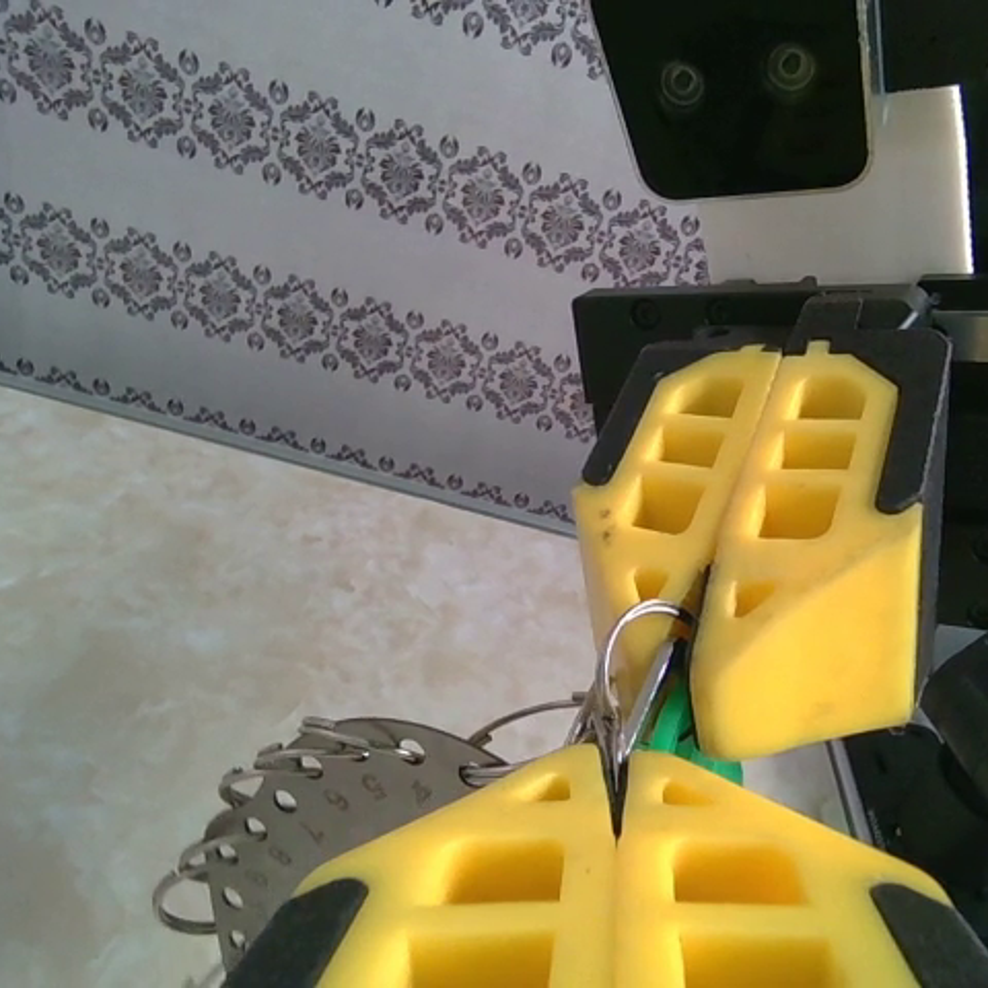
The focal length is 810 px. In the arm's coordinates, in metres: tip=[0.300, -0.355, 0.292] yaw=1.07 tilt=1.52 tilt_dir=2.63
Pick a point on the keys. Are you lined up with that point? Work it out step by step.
Keys: pixel (688, 733)
Where the gripper would land if it went straight down: below the image
Error right in the image ≈ 0.009 m
Error up in the image ≈ 0.011 m
Image right, in the arm's axes = (cos(yaw), sin(yaw)) = (cos(1.07), sin(1.07)) = (0.480, 0.877)
Image up, in the arm's axes = (-sin(yaw), cos(yaw)) = (-0.877, 0.480)
Move = error right × image right + error up × image up = 0.009 × (0.480, 0.877) + 0.011 × (-0.877, 0.480) = (-0.005, 0.013) m
New position = tip + move = (0.300, -0.355) + (-0.005, 0.013) = (0.295, -0.342) m
Length of the move = √((-0.005)² + 0.013²) = 0.014 m
Lined up (within 0.02 m)? 0.014 < 0.02, so yes
